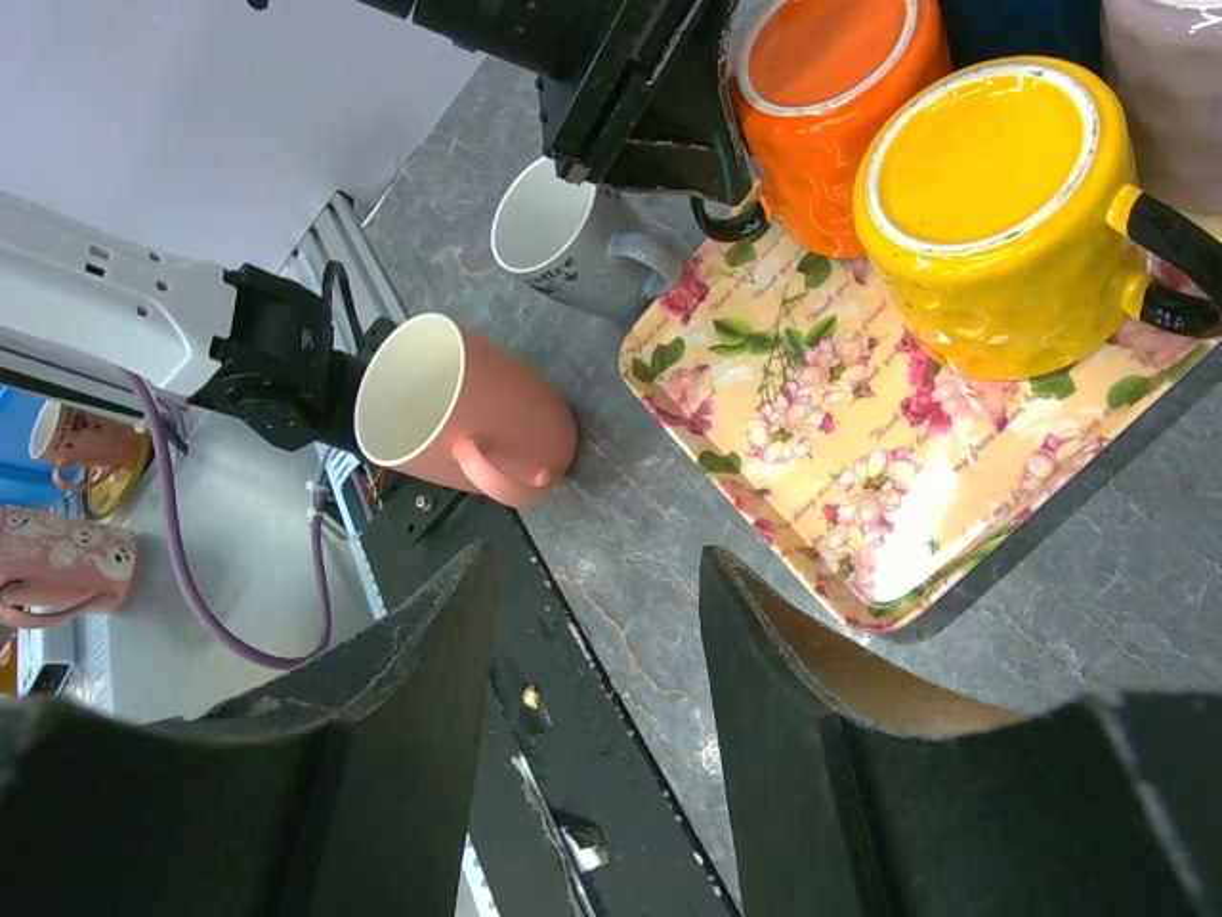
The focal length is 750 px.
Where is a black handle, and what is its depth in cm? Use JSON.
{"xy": [1156, 228], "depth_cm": 21.5}
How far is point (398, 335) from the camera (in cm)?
39.1
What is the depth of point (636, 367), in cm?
40.9
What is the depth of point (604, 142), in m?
0.27
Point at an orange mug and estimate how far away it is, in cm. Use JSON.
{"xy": [825, 67], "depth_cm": 28.5}
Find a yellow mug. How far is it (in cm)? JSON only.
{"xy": [1003, 211], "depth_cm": 22.9}
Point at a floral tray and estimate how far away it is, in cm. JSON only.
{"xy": [884, 469], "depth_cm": 31.5}
